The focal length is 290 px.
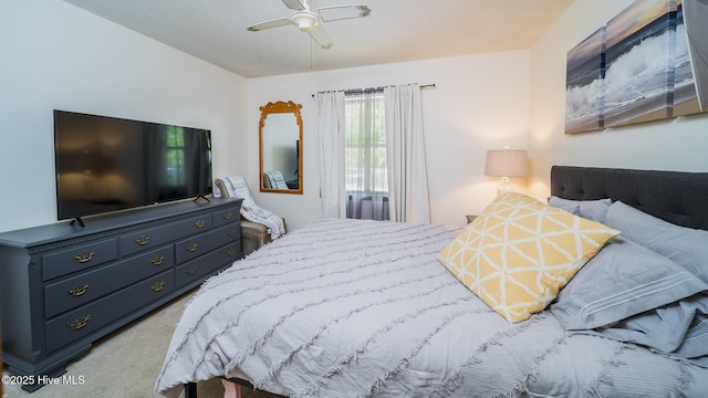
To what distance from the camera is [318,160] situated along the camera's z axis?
159 inches

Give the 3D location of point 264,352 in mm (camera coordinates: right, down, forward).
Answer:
(-349, 600, 1143)

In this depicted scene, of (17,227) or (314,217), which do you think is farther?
(314,217)

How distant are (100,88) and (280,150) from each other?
2.04 meters

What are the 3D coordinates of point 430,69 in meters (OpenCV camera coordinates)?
(0.92, -1.56, 3.50)

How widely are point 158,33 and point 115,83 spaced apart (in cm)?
63

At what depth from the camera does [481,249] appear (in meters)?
1.40

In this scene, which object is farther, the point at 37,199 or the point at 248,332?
the point at 37,199

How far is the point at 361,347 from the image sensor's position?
1.04 meters

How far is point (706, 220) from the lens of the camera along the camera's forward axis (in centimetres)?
111

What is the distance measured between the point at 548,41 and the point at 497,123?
2.87 feet

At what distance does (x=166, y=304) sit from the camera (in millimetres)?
2635

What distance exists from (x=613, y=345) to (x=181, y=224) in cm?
299

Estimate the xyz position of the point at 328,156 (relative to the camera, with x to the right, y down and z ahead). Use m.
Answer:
(-0.34, -0.56, 3.86)

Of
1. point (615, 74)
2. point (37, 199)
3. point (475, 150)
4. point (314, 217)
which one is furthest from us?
point (314, 217)

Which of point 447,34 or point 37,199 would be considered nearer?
point 37,199

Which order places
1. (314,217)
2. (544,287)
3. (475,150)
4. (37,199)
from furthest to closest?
(314,217), (475,150), (37,199), (544,287)

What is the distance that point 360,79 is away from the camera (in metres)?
3.75

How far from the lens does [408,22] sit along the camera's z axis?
8.43ft

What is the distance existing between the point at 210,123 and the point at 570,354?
395 cm

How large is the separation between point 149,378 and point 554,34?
402 cm

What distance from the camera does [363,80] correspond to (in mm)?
3742

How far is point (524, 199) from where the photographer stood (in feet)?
5.27
